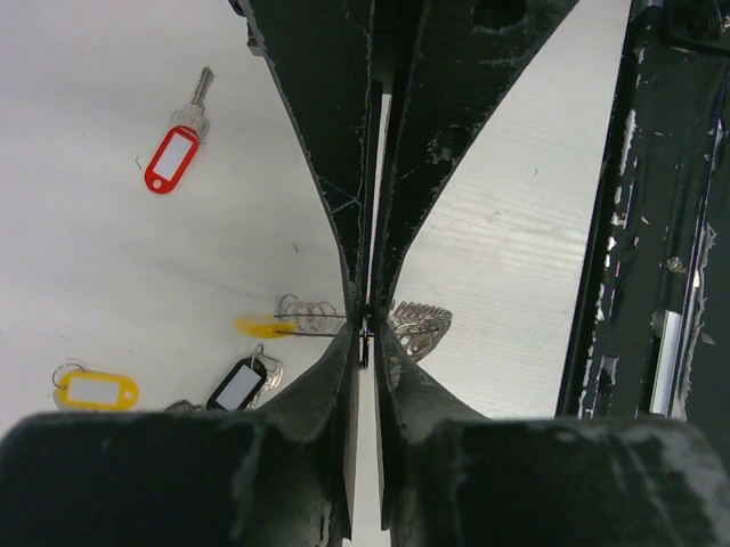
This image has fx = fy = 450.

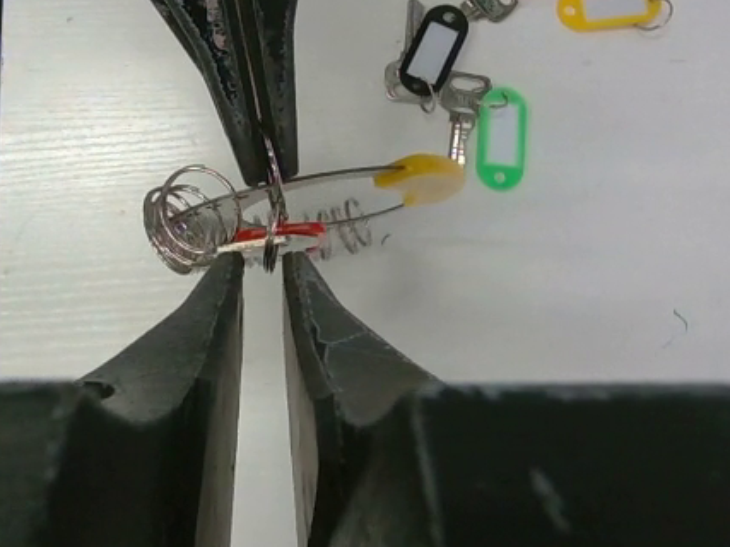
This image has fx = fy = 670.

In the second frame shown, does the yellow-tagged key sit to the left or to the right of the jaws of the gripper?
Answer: right
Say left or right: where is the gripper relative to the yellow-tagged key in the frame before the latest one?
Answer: right
